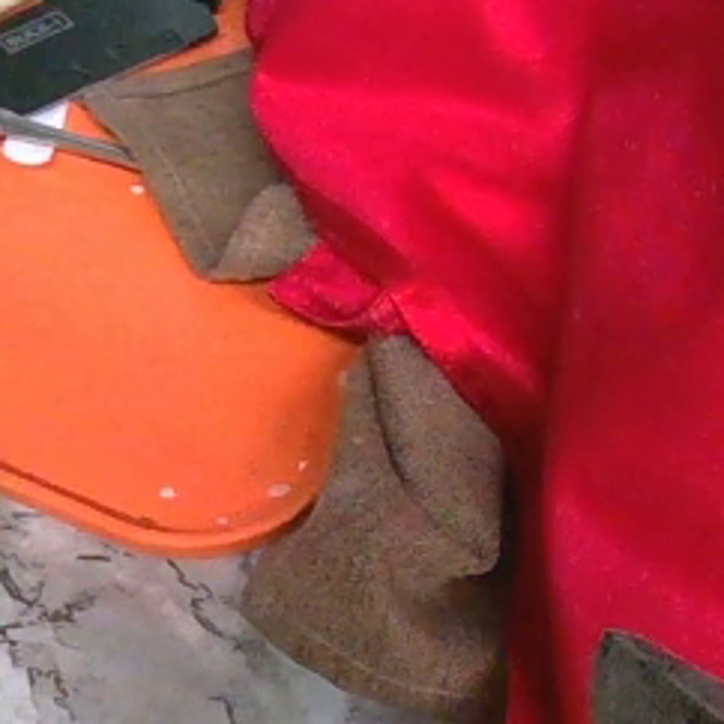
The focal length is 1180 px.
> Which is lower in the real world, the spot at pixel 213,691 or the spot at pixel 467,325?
spot at pixel 213,691
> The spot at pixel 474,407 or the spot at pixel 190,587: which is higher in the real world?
spot at pixel 474,407
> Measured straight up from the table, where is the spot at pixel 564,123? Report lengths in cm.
5.6
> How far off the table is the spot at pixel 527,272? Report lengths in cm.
4.2
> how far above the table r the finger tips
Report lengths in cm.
8.3
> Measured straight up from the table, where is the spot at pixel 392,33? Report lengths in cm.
6.0
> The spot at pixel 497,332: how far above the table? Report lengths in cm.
4.2
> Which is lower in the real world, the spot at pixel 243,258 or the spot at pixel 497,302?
spot at pixel 243,258
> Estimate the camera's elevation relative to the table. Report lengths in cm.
21.6
